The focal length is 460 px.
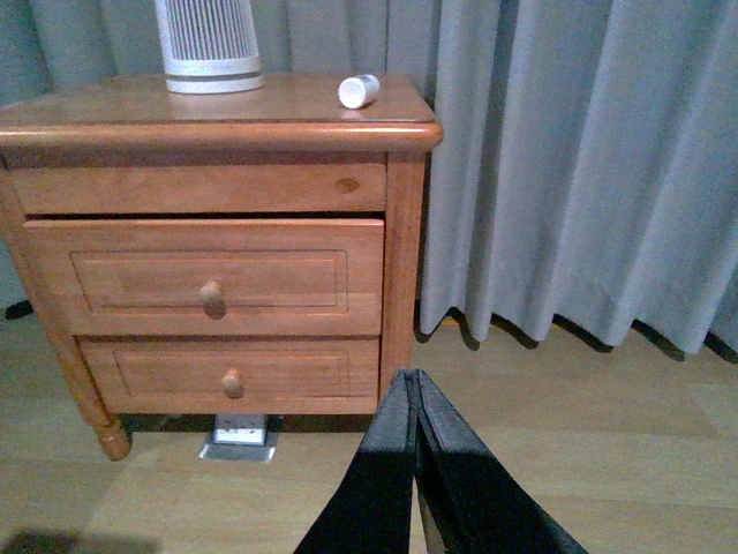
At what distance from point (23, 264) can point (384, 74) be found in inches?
22.14

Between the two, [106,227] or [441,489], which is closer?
[441,489]

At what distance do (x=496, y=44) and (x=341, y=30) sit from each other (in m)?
0.24

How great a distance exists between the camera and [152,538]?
600 millimetres

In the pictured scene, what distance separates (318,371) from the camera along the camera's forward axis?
1.991 feet

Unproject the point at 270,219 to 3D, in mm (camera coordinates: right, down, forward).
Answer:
(-106, -67, 491)

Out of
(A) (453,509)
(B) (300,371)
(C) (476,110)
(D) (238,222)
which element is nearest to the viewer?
(A) (453,509)

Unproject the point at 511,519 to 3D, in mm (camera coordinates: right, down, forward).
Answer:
(19, 32, 61)

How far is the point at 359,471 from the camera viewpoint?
0.07m

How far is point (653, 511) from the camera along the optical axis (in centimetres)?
64.6

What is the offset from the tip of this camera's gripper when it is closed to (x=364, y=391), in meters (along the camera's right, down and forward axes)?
(-0.014, 0.127, 0.530)

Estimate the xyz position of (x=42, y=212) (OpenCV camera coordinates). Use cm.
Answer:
(-34.6, -7.4, 48.0)

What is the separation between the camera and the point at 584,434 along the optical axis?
2.510 ft

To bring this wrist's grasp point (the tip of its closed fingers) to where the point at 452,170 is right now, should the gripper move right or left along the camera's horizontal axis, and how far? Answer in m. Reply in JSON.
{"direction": "right", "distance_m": 0.135}

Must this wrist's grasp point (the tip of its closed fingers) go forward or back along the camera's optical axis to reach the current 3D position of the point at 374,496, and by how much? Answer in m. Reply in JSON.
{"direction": "back", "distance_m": 0.036}

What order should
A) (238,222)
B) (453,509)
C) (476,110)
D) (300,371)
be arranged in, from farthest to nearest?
(476,110) > (300,371) > (238,222) > (453,509)

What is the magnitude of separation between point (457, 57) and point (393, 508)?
73.1 cm

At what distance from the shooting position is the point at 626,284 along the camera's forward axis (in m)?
0.85

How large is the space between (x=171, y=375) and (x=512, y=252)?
632 millimetres

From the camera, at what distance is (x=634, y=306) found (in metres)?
0.88

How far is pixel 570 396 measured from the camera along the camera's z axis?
840mm

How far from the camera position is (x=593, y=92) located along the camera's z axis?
0.68 metres

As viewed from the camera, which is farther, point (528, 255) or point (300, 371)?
point (528, 255)

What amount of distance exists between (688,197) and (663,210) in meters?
0.07

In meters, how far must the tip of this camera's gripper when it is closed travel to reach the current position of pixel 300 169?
0.39

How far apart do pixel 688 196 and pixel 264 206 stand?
0.74 meters

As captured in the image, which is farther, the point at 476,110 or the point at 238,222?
the point at 476,110
